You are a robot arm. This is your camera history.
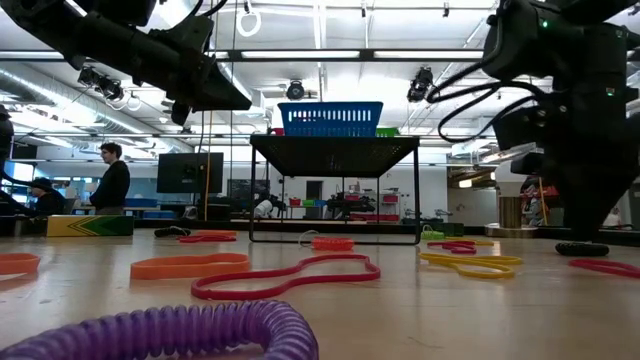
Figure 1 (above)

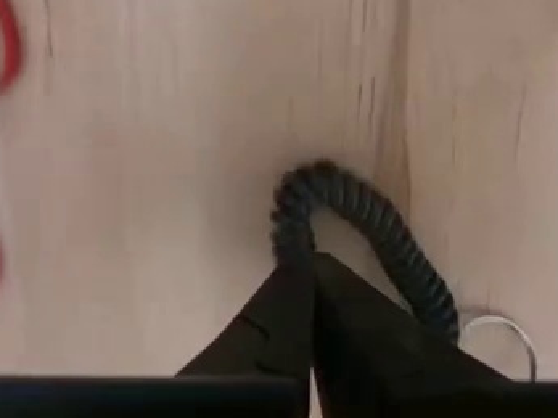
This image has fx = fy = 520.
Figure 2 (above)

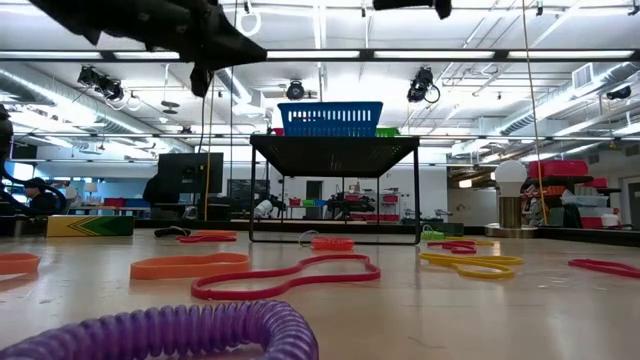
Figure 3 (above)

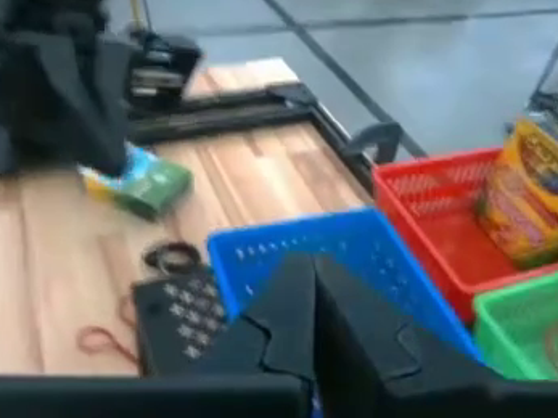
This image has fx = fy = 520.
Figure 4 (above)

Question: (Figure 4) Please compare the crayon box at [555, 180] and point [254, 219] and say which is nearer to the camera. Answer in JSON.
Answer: {"result": "crayon box at [555, 180]"}

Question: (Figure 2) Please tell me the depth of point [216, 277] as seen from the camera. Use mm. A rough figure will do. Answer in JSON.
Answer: {"result_mm": 126}

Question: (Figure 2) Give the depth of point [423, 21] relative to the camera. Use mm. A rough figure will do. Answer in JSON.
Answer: {"result_mm": 109}

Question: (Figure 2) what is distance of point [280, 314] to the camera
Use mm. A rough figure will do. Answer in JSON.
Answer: {"result_mm": 76}

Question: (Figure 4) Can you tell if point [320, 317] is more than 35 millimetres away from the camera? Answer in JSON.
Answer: {"result": true}

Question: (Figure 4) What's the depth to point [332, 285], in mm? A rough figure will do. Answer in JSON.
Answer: {"result_mm": 88}

